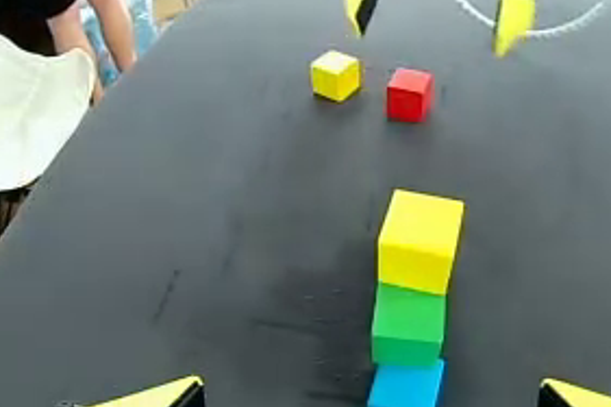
> Please work out how wide the green cube at (407,318) is.
3.1 cm
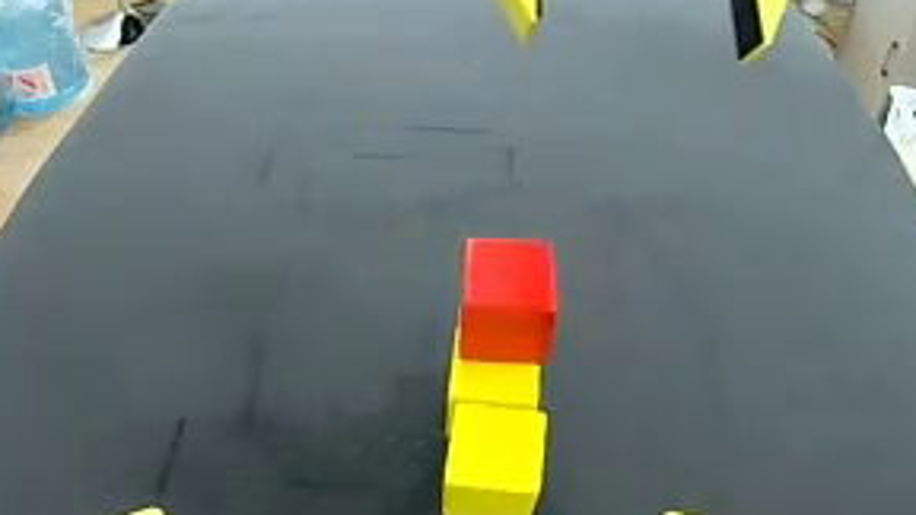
> Please work out how wide the red cube at (510,271) is.
3.0 cm
